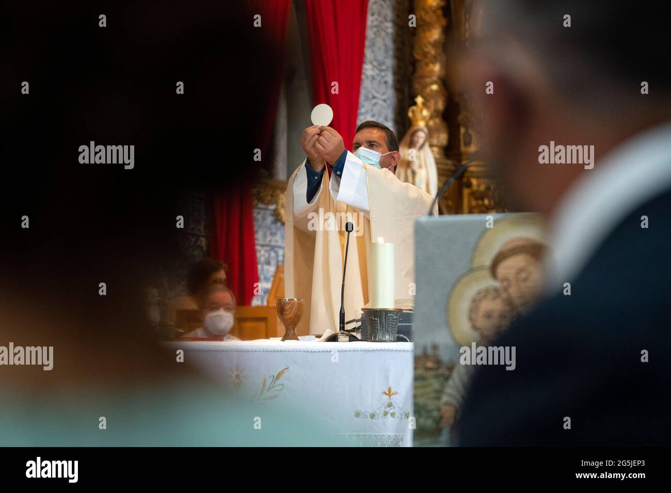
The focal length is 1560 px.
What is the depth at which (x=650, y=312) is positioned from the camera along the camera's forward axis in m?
2.71

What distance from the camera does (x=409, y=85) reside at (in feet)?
43.8

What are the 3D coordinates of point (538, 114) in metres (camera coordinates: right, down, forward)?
(1.45, -0.94, 11.12)

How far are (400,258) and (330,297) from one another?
33cm

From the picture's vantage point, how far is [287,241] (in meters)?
6.12

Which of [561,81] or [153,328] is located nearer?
[153,328]

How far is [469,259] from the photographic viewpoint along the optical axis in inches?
113

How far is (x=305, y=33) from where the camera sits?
39.3 feet

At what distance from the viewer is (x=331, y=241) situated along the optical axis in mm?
5926

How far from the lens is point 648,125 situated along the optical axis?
3.75m

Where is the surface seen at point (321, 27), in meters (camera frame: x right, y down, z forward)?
(-0.10, -1.68, 11.90)

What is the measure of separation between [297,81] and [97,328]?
641 cm

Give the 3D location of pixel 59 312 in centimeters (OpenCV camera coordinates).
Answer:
(-97, 23, 550)

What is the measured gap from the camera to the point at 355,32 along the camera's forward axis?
12367 mm

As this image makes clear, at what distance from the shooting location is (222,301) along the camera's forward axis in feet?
15.6

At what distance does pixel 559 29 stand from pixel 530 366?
7648 mm

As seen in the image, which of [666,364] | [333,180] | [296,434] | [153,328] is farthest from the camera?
[153,328]

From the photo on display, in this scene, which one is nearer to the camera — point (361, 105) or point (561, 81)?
point (561, 81)

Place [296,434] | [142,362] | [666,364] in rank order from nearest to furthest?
[666,364], [296,434], [142,362]

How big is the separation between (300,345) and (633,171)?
1.36 meters

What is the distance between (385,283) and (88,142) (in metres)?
3.38

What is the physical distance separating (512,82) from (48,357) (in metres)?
6.87

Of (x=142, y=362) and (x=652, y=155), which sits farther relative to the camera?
(x=142, y=362)
